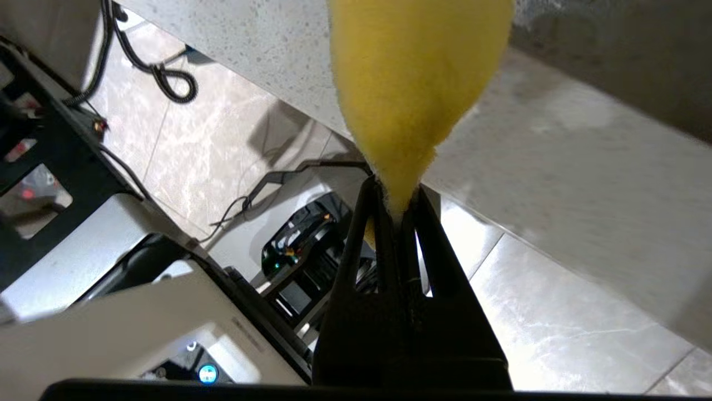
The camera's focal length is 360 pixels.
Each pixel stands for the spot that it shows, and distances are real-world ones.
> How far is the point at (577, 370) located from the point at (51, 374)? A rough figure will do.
The point at (577, 370) and the point at (51, 374) sit about 135cm from each other.
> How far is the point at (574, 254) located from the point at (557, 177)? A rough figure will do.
The point at (574, 254) and the point at (557, 177) sit about 5cm from each other.
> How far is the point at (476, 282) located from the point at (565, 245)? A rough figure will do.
The point at (476, 282) and the point at (565, 245) sit about 98cm from each other.
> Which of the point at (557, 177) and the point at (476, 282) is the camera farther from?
Measured from the camera, the farther of the point at (557, 177) and the point at (476, 282) is the point at (476, 282).
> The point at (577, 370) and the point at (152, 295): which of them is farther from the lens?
Of the pair the point at (577, 370) and the point at (152, 295), the one farther out is the point at (577, 370).
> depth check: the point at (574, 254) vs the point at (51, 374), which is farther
Between the point at (574, 254) and the point at (51, 374), the object deeper in the scene is the point at (574, 254).
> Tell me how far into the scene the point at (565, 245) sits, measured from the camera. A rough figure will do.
The camera's distance to the point at (565, 245) comes out to 23cm.
